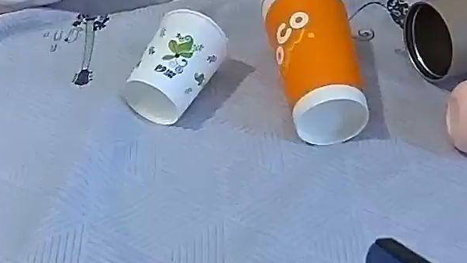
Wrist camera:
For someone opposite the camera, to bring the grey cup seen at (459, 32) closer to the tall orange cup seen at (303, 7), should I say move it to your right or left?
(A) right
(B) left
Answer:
(A)
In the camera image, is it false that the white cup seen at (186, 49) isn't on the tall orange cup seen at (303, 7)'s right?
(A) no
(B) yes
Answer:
(A)
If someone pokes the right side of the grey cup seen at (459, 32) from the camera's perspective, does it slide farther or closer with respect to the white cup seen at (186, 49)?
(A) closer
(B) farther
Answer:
(A)
